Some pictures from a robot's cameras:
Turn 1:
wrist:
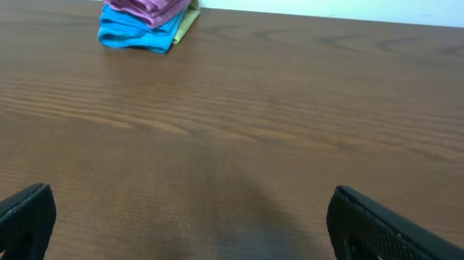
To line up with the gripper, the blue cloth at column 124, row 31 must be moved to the right in this image.
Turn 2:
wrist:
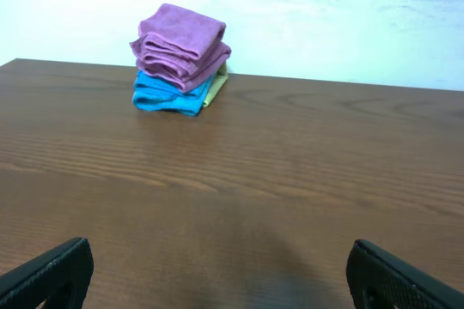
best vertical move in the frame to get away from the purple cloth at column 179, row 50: down
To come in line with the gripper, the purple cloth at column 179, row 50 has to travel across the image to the right.
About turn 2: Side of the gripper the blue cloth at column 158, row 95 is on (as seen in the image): left
